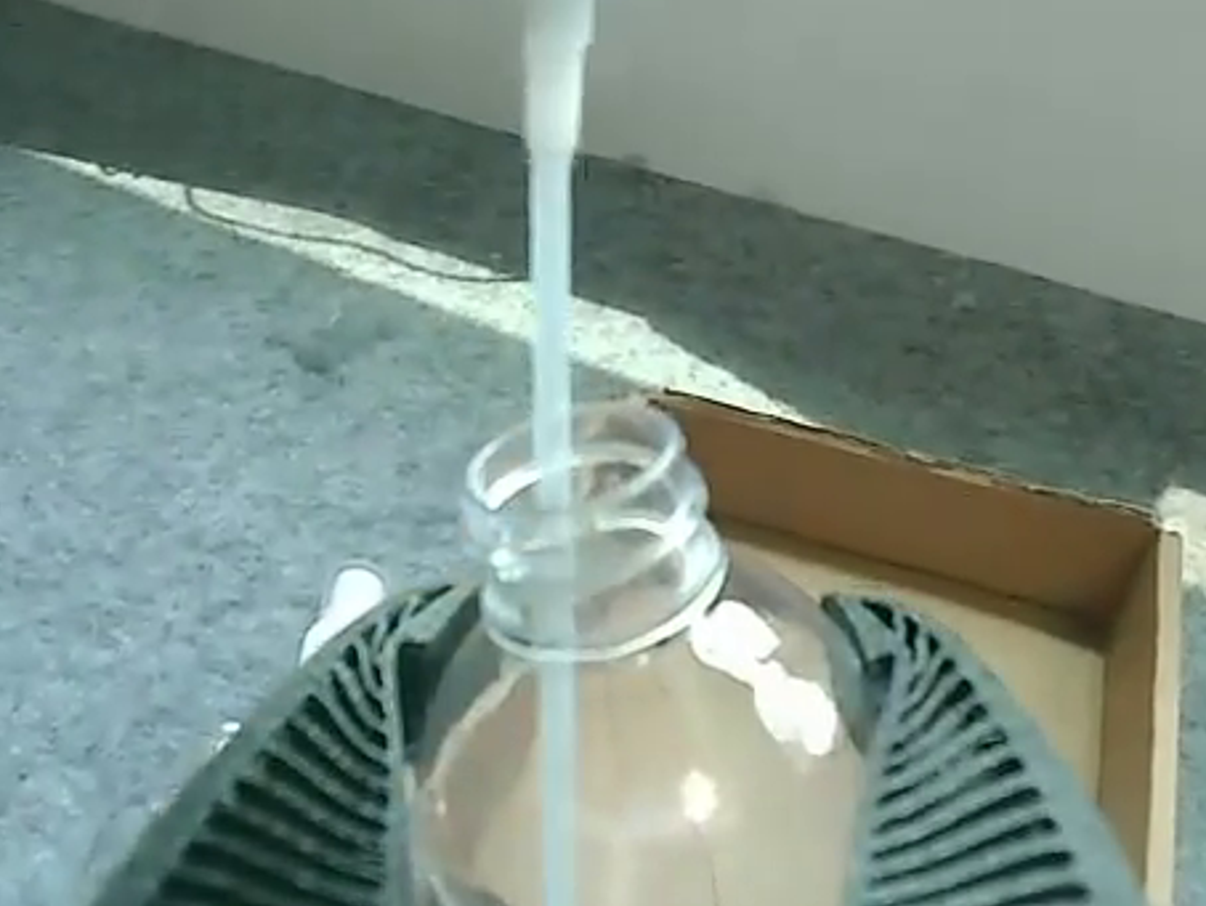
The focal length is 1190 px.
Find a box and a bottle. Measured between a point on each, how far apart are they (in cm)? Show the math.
Box: at (1061, 585), depth ≈ 33.5 cm
Bottle: at (713, 790), depth ≈ 9.7 cm
Offset across the image ≈ 10.3 cm
Depth offset = 33.5 - 9.7 = 23.8 cm
Straight-line distance = sqrt(offset across the image^2 + depth offset^2) = sqrt(10.3^2 + 23.8^2) = 25.9 cm
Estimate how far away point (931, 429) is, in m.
0.405
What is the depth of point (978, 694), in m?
0.098
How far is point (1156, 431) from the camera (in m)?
0.410
